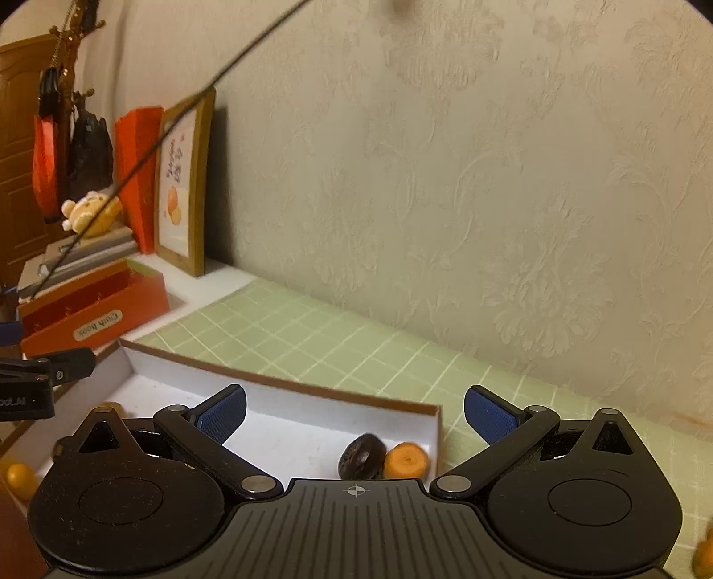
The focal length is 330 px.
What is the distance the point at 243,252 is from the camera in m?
0.593

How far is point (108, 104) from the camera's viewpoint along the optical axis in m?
0.962

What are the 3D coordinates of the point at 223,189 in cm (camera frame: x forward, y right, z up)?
(57.2, -25.4, 22.5)

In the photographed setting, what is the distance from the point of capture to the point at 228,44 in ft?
1.398

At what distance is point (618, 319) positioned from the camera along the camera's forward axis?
0.831ft

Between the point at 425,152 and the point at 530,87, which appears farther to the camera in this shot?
the point at 425,152

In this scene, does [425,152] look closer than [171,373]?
No

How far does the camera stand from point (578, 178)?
23.8cm

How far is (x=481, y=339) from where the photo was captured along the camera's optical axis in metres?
0.362

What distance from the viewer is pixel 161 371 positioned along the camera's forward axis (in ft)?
0.955

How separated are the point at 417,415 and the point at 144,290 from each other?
1.300 feet

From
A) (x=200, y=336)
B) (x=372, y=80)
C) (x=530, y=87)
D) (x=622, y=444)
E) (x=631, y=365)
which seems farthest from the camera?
(x=200, y=336)

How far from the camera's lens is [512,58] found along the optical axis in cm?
22.4

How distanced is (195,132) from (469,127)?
17.89 inches

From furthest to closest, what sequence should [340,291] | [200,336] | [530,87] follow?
[340,291], [200,336], [530,87]

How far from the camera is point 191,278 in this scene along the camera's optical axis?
559 millimetres

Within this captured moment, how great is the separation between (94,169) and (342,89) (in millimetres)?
1057

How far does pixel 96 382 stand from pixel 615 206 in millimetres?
531

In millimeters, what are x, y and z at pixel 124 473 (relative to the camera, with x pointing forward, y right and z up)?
(50, -48, -34)

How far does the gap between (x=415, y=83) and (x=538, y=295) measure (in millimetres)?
259

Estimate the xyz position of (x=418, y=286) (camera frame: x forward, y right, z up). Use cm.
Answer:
(39.2, 7.4, 2.6)

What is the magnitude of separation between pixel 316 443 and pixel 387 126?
1.088ft
